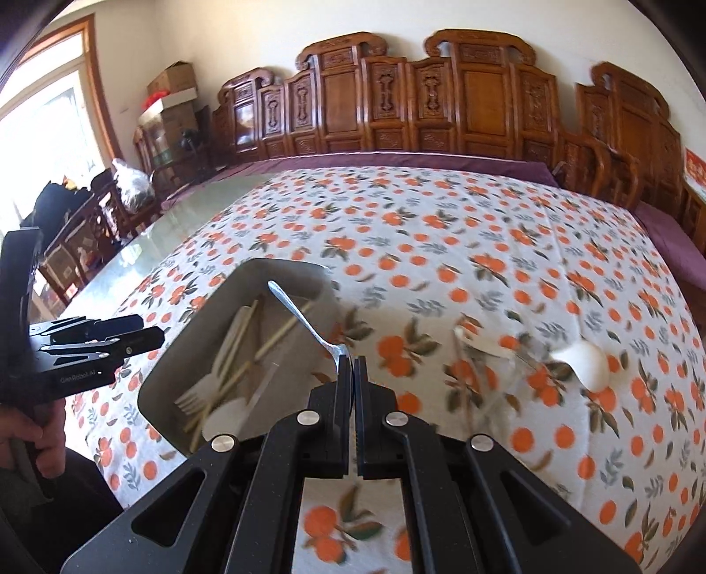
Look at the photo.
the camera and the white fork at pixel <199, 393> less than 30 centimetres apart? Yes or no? Yes
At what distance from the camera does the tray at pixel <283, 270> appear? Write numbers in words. Twenty-nine centimetres
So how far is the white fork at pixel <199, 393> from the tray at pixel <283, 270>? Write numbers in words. Sixteen centimetres
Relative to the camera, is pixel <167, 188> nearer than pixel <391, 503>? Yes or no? No
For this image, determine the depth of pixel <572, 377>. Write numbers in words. Eighteen centimetres
